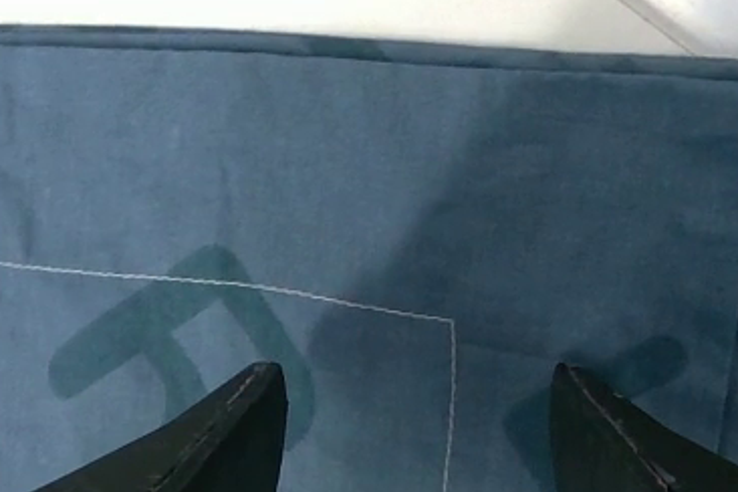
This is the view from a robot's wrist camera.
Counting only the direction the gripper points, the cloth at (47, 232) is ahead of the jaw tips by 4cm.
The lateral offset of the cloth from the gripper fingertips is 8cm left.
